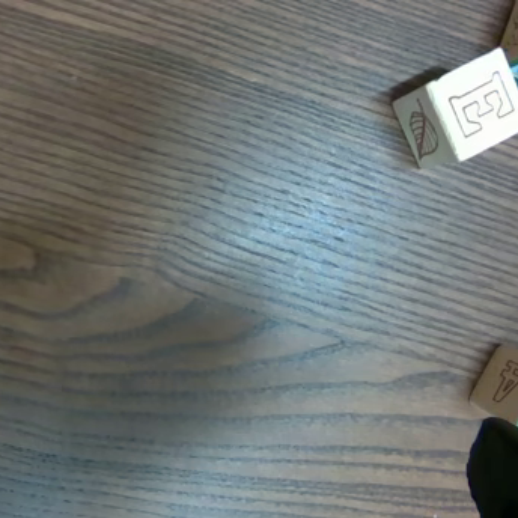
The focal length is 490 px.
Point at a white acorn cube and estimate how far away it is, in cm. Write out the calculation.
Position in the image: (463, 113)
Edge pixels: (445, 75), (481, 151)
Size in the image = √((481 - 445)² + (151 - 75)²) = 84 px
Physical size ≈ 3.0 cm
Distance from the camera = focal length · physical size / size in the image = 490 · 3.0 / 84 = 17.5 cm
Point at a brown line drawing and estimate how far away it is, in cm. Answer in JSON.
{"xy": [422, 127], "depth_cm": 18.6}
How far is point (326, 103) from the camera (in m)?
0.198
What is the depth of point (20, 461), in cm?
20.3
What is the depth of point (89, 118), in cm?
19.2
